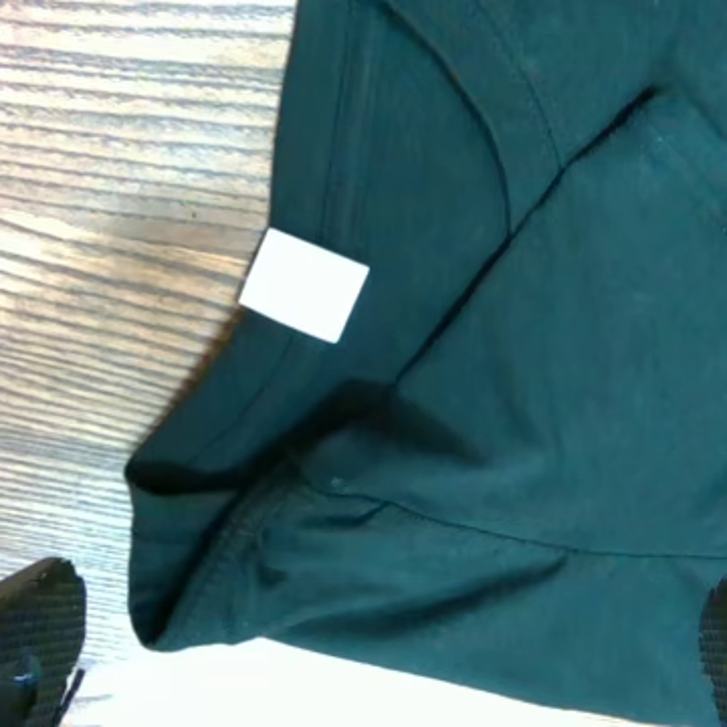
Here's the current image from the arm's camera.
Query: Relative position in the image: is the black T-shirt at pixel <675, 380> right or left of the white label?
Result: Right.
Query: Is the white label less than 2 in wide from edge to edge? Write 1 for yes and 0 for no.
Result: 1
